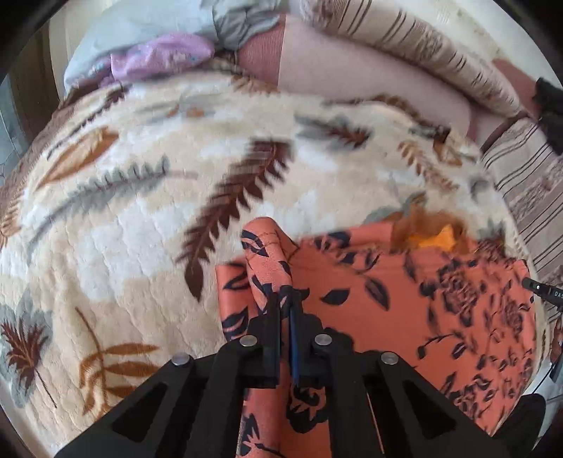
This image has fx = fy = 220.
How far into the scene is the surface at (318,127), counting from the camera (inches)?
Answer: 12.0in.
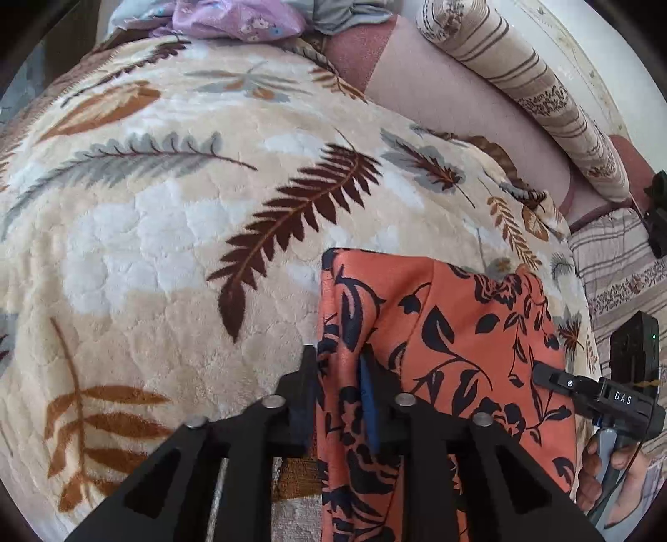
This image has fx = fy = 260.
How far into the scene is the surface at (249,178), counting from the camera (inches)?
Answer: 6.6in.
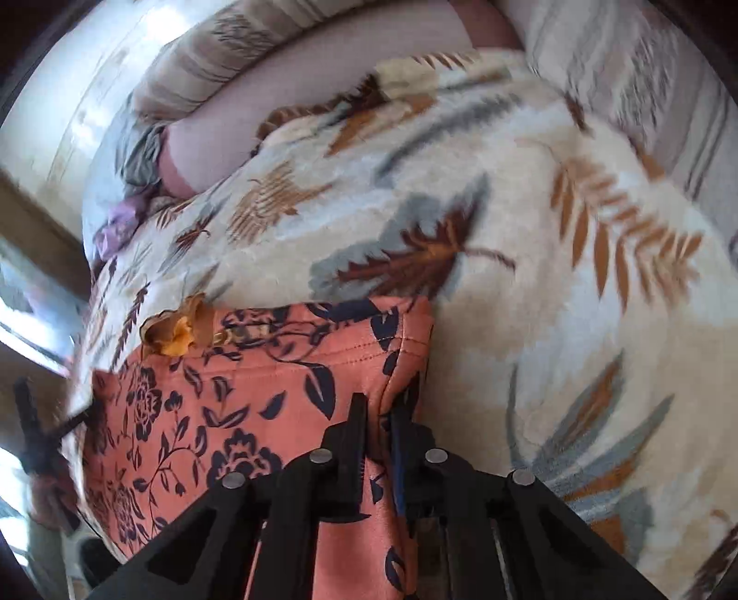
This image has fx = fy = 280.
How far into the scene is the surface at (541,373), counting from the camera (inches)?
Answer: 5.2in.
